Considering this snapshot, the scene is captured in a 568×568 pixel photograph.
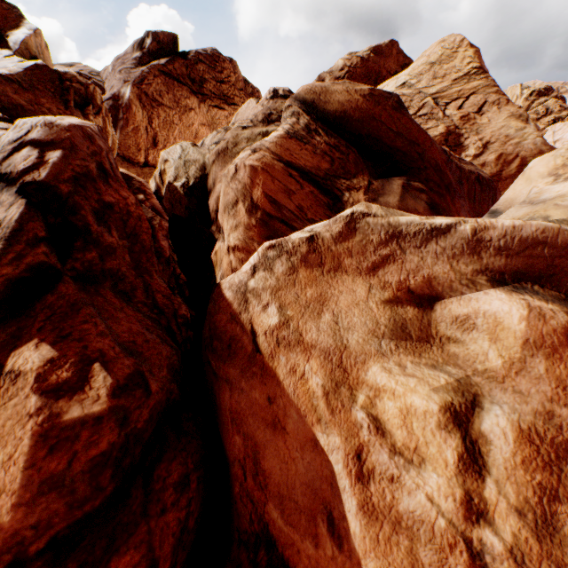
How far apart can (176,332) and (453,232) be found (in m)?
5.87

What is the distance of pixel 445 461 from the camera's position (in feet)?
12.1

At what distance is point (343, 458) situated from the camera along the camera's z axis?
4227 mm

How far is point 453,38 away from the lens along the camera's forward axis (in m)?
36.1

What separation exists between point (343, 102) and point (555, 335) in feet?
33.2

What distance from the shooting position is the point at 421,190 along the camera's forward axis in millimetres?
9500

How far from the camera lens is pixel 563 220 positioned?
3.91 meters

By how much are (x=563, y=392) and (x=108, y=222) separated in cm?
730

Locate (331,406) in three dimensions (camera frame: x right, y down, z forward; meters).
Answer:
(0.74, 1.91, 4.41)

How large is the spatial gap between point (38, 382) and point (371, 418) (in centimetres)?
433

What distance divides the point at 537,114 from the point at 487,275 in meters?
88.0

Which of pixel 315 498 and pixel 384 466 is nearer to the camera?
pixel 384 466

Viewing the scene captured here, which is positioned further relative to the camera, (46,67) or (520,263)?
(46,67)

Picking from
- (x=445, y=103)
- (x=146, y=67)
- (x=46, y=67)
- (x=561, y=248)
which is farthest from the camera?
(x=445, y=103)

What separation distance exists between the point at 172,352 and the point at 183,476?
198cm

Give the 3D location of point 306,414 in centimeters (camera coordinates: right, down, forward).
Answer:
(37, 213, 461)

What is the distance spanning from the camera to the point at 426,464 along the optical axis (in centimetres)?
375

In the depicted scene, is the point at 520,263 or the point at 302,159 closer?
the point at 520,263

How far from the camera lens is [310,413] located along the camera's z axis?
15.0 ft

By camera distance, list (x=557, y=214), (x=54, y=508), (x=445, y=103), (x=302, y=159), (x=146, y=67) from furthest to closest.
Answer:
(x=445, y=103) > (x=146, y=67) > (x=302, y=159) > (x=557, y=214) > (x=54, y=508)

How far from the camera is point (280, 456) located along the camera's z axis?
15.1 ft

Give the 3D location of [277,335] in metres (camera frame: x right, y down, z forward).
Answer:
(-0.12, 0.90, 5.02)

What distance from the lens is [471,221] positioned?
412cm
